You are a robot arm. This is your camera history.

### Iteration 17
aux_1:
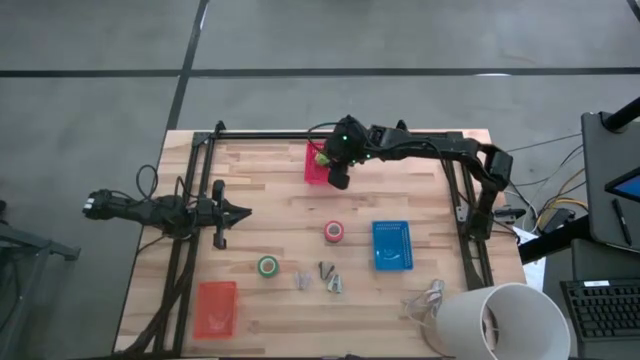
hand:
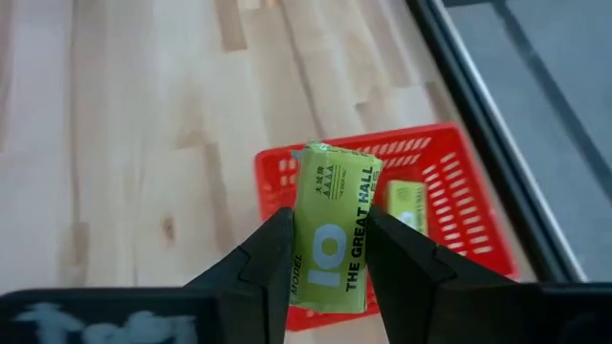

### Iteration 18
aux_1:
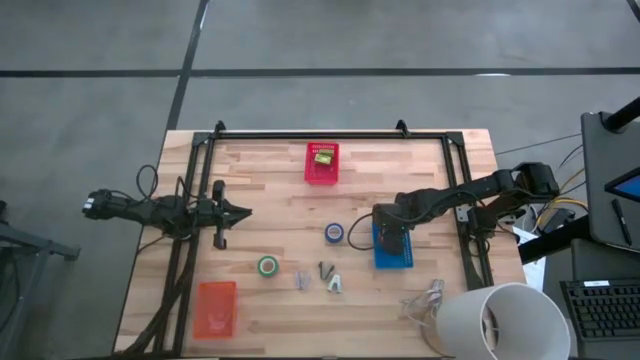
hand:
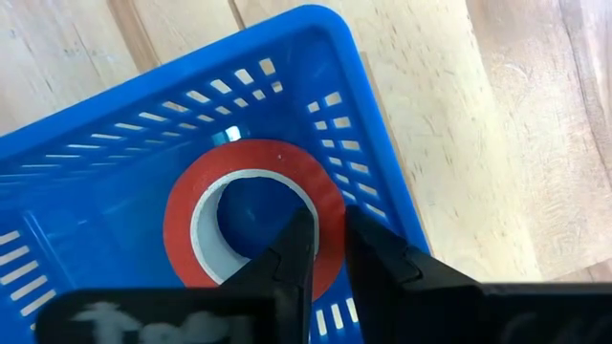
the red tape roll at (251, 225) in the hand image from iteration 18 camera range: 133 mm
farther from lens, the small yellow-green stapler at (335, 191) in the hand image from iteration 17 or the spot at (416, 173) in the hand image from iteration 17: The spot at (416, 173) in the hand image from iteration 17
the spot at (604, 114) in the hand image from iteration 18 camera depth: 137 mm
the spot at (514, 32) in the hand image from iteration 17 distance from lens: 1561 mm
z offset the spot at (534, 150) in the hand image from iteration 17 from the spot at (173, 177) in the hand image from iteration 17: 1066 mm
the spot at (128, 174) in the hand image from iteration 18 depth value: 128 mm
